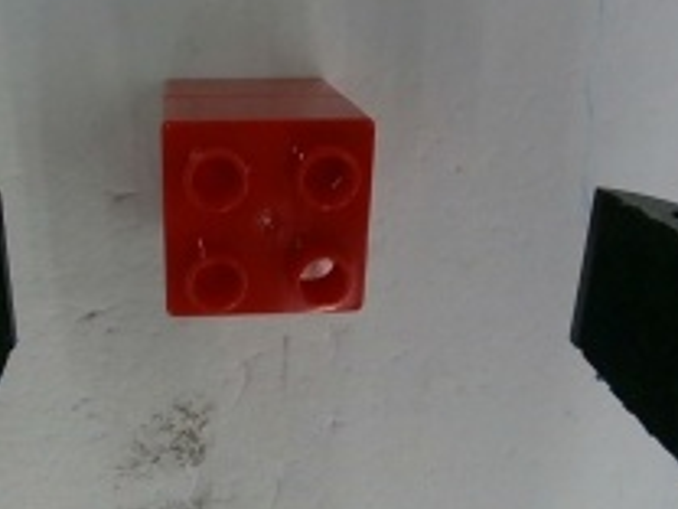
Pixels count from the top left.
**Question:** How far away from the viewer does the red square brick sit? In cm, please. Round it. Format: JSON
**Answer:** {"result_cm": 10}

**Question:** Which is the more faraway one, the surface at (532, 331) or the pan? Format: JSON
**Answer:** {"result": null}

